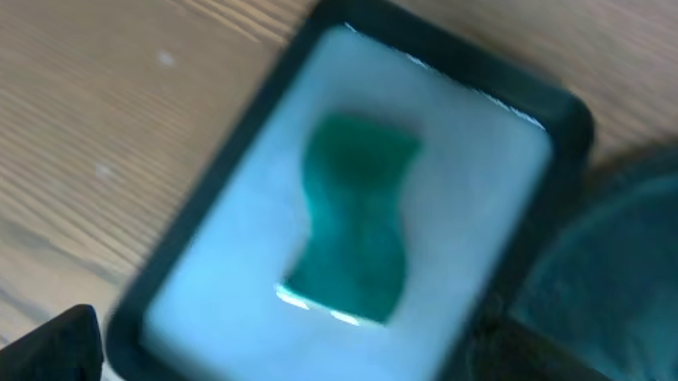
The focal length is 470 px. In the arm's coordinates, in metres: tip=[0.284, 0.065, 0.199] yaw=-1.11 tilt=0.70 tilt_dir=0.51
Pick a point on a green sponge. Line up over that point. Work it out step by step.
Green sponge: at (345, 278)
Where the gripper would land: (297, 300)
Offset right in the picture ≈ 0.027 m
Offset up in the picture ≈ 0.012 m
Picture right, in the arm's axes = (cos(yaw), sin(yaw)) = (cos(-1.11), sin(-1.11)) = (0.445, -0.896)
Picture up, in the arm's axes = (-sin(yaw), cos(yaw)) = (0.896, 0.445)
Move = offset right × picture right + offset up × picture up = 0.027 × (0.445, -0.896) + 0.012 × (0.896, 0.445) = (0.023, -0.019) m
Goal = tip + move = (0.284, 0.065) + (0.023, -0.019) = (0.307, 0.046) m
Length of the move = √(0.023² + (-0.019)²) = 0.030 m
Lined up before moving (within 0.02 m)? 0.030 ≥ 0.02, so no
